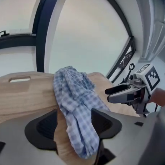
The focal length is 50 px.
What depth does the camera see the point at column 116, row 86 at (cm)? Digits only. 21.1
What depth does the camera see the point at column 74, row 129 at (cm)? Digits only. 10.6
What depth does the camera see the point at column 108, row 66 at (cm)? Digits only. 131.7
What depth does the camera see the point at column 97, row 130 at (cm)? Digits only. 6.8
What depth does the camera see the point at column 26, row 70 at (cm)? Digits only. 40.0
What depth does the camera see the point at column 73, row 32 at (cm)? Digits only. 45.5
